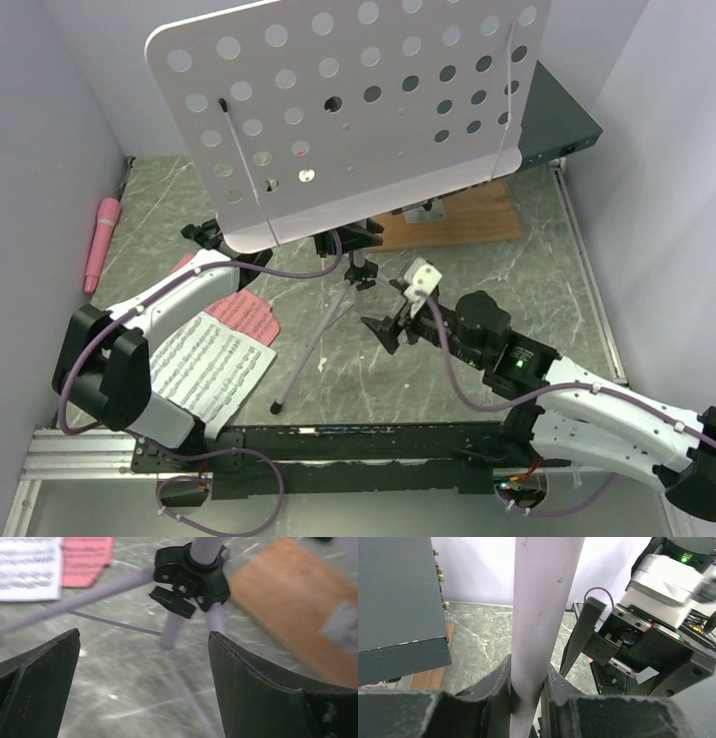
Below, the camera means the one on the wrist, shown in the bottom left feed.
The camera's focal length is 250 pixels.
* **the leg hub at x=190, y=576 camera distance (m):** 0.180
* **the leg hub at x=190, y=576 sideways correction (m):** right by 0.033
